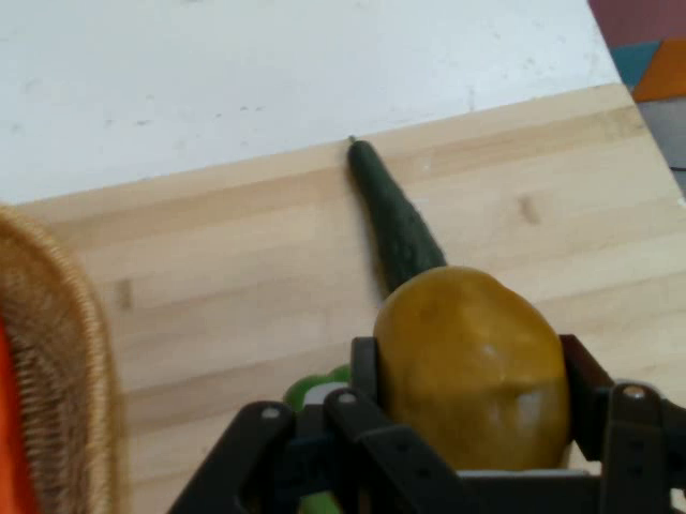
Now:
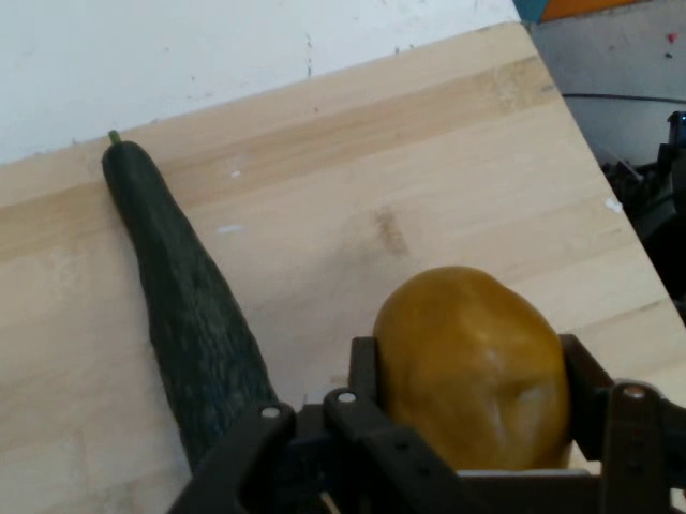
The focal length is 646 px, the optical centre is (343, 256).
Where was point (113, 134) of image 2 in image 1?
[352, 137]
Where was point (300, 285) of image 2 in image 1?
[467, 237]
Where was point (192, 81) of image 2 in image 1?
[396, 110]
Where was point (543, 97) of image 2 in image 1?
[638, 132]
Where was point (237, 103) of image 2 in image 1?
[426, 124]
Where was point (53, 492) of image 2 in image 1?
[313, 341]
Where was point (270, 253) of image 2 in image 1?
[447, 216]
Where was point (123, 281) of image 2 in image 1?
[354, 226]
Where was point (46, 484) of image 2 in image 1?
[309, 336]
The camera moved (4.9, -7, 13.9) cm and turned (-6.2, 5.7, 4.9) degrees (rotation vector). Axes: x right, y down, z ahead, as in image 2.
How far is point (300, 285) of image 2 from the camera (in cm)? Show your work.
Same point in image 1: (467, 237)
Lens distortion: small
With the camera's turn undone = (467, 237) rotated by (6.2, -5.7, -4.9) degrees = (397, 160)
Disparity in y = 160 - 285 = -125 px
Pixels from centre = 160 - 256 = -96 px
Depth = (focal length × move down - pixels from centre × move ahead) / disparity = (646 × (-7) - (-96) × 13.9) / (-125) = (-4522 - (-1334.4)) / (-125) = -3187.6 / (-125) = 25.5 cm
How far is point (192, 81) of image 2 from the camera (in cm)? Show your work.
Same point in image 1: (396, 110)
Lens distortion: small
With the camera's turn undone = (396, 110) rotated by (6.2, -5.7, -4.9) degrees = (316, 33)
Disparity in x = 316 - 192 = 124 px
Pixels from centre = 316 - 343 = -27 px
Depth = (focal length × move right - pixels from centre × move ahead) / disparity = (646 × 4.9 - (-27) × 13.9) / 124 = (3165.4 - (-375.3)) / 124 = 3540.7 / 124 = 28.6 cm
